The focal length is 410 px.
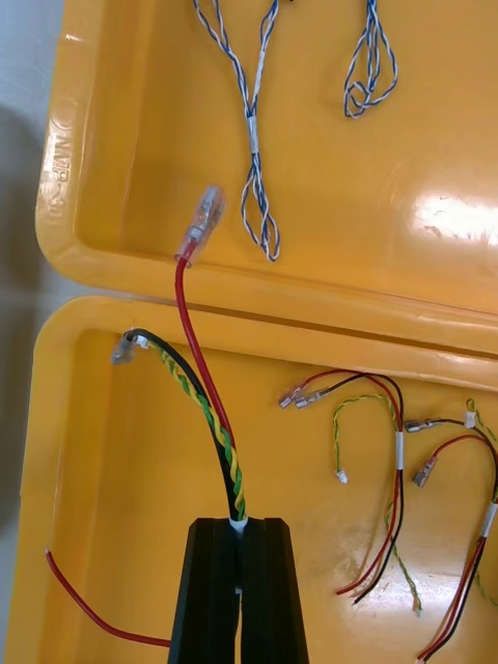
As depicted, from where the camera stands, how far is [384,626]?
27.2 cm

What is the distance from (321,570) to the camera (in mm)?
263

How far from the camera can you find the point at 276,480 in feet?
0.828

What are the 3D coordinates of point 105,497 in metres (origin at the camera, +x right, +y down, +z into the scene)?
(-0.082, 0.101, 0.247)

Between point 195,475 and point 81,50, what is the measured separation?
220mm

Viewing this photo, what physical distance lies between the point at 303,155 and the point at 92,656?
33.8cm

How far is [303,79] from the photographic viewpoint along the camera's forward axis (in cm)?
22.1

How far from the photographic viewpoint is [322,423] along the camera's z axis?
249 mm

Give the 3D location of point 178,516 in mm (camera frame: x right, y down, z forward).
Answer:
(-38, 114, 252)

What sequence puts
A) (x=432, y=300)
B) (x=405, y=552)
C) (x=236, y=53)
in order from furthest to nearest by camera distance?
(x=405, y=552)
(x=432, y=300)
(x=236, y=53)

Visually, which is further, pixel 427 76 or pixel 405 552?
pixel 405 552

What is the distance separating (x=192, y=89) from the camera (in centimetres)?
21.9

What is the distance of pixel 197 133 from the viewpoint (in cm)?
22.2

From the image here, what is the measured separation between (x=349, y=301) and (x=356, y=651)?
0.250 meters

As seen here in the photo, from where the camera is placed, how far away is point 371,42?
0.218m

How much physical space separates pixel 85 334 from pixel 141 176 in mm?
100

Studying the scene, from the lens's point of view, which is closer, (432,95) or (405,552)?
(432,95)

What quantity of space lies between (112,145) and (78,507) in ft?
0.624

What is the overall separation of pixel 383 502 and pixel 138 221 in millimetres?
227

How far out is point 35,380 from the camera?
171mm

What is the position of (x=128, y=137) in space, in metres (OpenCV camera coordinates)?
(-0.060, -0.103, 0.216)

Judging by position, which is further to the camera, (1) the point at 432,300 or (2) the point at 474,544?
(2) the point at 474,544

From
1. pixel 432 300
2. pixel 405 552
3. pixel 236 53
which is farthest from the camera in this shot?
pixel 405 552
